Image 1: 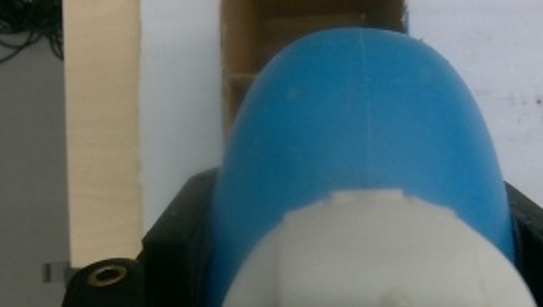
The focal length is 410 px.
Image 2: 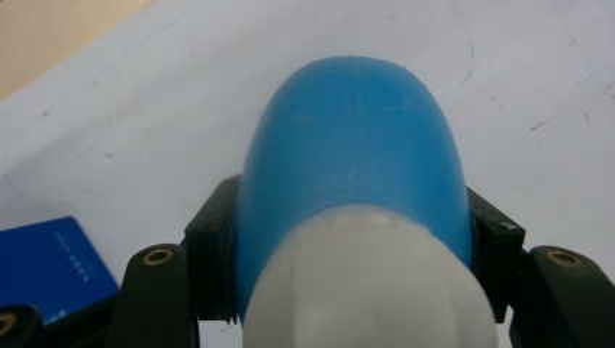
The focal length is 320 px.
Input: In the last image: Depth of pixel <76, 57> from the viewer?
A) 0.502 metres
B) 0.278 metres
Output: B)
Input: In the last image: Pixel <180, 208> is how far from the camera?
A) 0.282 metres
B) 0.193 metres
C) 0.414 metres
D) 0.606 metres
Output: A)
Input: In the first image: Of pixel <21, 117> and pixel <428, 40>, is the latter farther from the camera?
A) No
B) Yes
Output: A)
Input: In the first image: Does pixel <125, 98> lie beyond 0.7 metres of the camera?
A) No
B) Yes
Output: A)
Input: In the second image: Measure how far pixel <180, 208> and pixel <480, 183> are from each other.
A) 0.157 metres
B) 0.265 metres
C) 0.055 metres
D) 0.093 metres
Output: B)
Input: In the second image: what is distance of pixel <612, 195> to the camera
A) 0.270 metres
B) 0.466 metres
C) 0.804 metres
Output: A)
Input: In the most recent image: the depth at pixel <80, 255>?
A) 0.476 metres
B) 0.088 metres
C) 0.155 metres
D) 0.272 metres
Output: D)
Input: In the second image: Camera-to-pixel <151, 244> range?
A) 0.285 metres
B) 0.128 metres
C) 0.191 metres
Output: A)
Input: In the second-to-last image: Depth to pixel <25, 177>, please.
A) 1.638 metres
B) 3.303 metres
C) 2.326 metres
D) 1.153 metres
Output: D)
